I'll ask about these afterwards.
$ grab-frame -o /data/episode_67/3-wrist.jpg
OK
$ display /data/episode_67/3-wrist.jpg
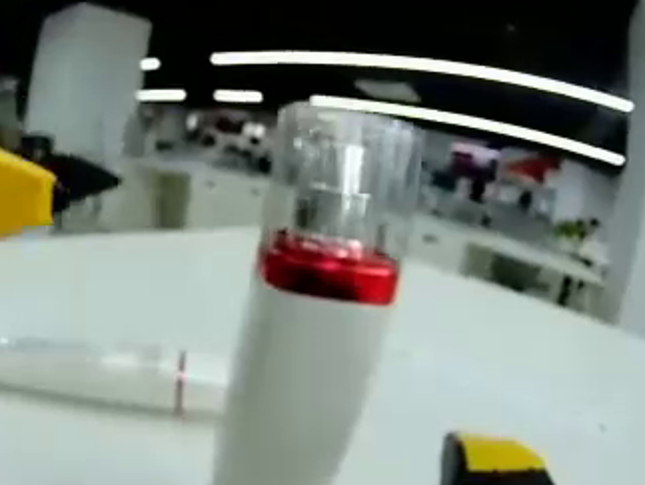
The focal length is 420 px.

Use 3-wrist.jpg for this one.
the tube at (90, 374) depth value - 0.2 metres
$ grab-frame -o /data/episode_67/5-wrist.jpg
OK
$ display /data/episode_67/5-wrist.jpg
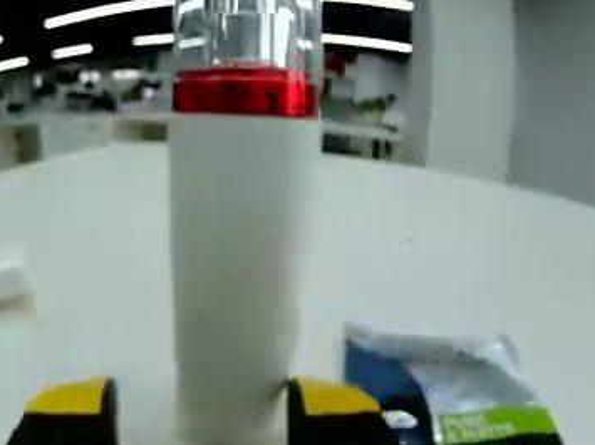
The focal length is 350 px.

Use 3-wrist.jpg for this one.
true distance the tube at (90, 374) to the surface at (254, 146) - 4.4 metres
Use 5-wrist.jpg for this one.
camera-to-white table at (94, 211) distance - 0.3 metres
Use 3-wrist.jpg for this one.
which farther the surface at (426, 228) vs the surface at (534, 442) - the surface at (426, 228)
